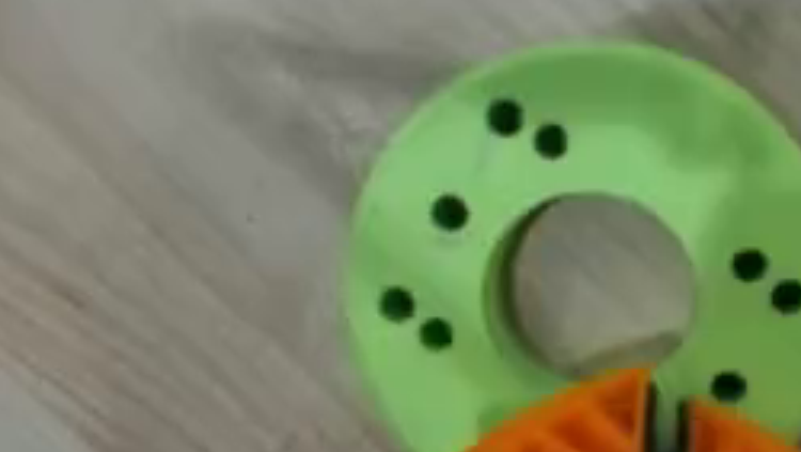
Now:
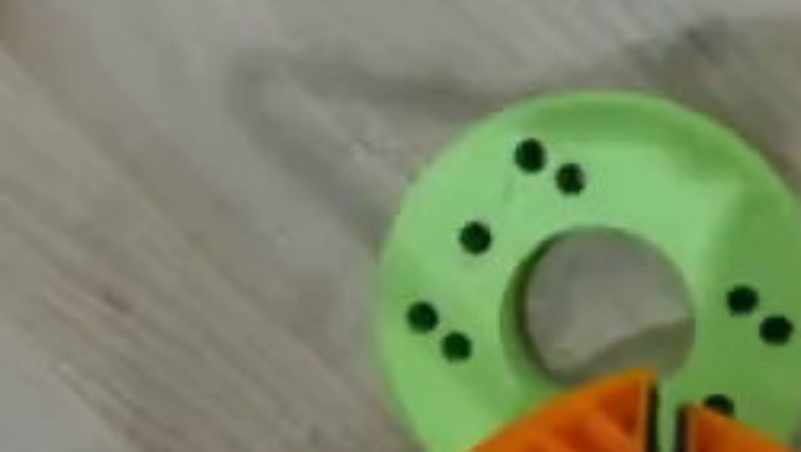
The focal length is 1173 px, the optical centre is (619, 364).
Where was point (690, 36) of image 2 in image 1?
[700, 5]
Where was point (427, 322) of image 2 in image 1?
[403, 308]
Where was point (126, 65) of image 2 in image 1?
[79, 37]
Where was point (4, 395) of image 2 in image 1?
out of view
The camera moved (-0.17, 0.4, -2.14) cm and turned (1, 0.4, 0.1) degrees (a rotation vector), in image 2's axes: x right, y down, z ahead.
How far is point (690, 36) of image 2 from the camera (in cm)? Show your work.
Same point in image 1: (700, 5)
Lens distortion: small
Corrected for the turn = (700, 5) rotated by (-1, -0.4, -0.1) degrees = (691, 27)
Parallax in y = 27 - 36 = -9 px, too small to triangulate
Depth ~ 23.5 cm
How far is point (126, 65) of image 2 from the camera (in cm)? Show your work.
Same point in image 1: (79, 37)
Lens distortion: small
Corrected for the turn = (79, 37) rotated by (-1, -0.4, -0.1) degrees = (71, 59)
Parallax in x = 71 - 126 = -55 px
Pixels from centre = 71 - 619 = -548 px
Depth = (focal length * move right - pixels from centre * move ahead) / parallax = (1173 * (-0.17) - (-548) * (-2.14)) / (-55) = (-199.41 - 1172.72) / (-55) = -1372.13 / (-55) = 24.9 cm
